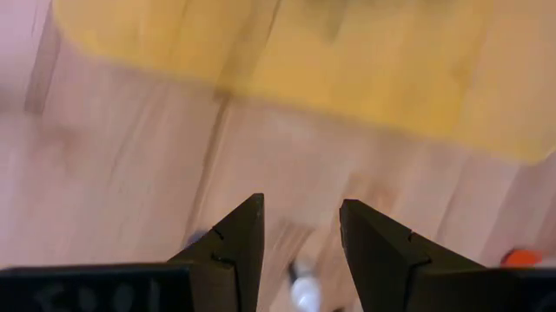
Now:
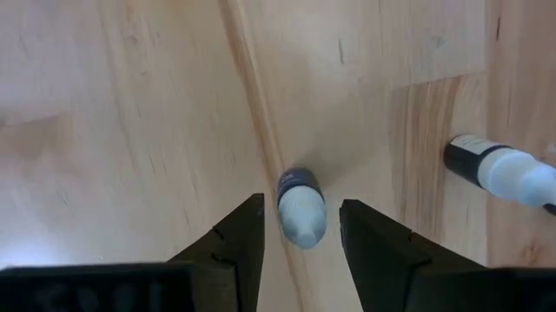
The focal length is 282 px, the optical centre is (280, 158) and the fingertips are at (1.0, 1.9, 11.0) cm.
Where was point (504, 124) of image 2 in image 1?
[327, 261]
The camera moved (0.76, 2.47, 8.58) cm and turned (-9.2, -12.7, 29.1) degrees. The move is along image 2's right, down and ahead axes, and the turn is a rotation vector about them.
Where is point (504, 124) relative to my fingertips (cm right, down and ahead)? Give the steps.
Same point in image 1: (327, 261)
Lens distortion: small
Without the rotation = (327, 261) rotated by (9.2, 12.7, -29.1) degrees = (425, 167)
Shift in x = 425 − 504 = -79 px
Pixels from centre = 425 − 280 = 145 px
Depth = (focal length × move right − pixels from centre × move ahead) / shift = (282 × 0.76 − 145 × 8.58) / (-79) = (214.32 − 1244.1) / (-79) = -1029.78 / (-79) = 13.0 cm
Right of the camera ≈ 10.5 cm
Down from the camera ≈ -1.6 cm
From the fingertips = (right, down, depth) − fingertips = (10.5, -1.6, 13.0) − (1.0, 1.9, 11.0) = (9.5, -3.5, 2.0) cm
Is that point where the fingertips would close? no
